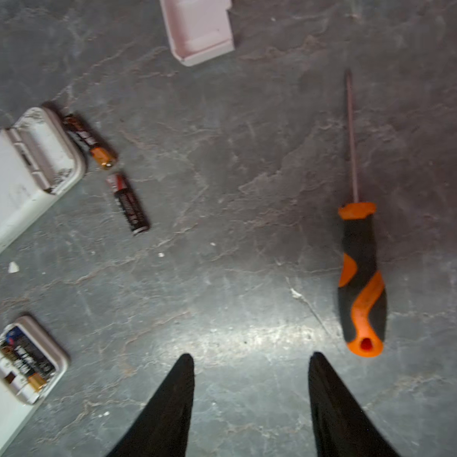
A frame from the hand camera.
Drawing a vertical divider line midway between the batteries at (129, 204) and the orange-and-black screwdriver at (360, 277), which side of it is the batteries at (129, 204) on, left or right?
left
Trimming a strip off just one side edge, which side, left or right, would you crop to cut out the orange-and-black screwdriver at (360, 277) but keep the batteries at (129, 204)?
right
